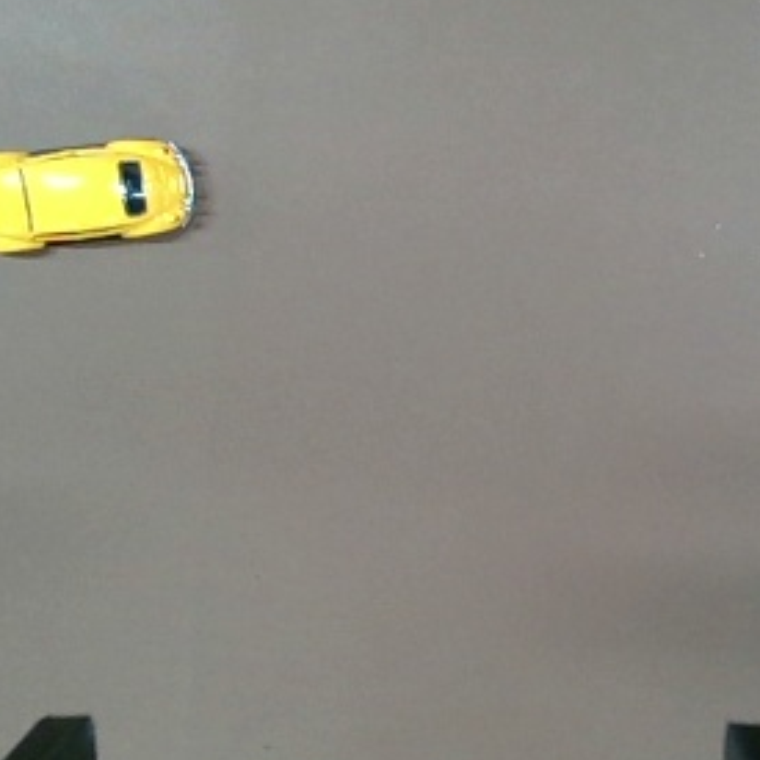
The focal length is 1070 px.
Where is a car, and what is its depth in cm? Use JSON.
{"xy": [117, 189], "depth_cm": 48.8}
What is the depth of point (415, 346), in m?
0.54
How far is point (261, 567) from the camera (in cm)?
55.4
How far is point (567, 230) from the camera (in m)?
0.54
